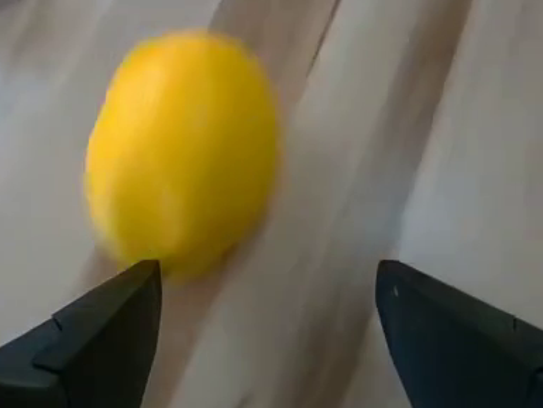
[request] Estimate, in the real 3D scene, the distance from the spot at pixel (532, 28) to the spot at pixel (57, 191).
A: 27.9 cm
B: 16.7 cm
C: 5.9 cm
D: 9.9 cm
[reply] B: 16.7 cm
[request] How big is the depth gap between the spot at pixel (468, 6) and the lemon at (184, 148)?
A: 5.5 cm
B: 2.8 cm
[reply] A: 5.5 cm
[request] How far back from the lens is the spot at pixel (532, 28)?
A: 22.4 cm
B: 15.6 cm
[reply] B: 15.6 cm
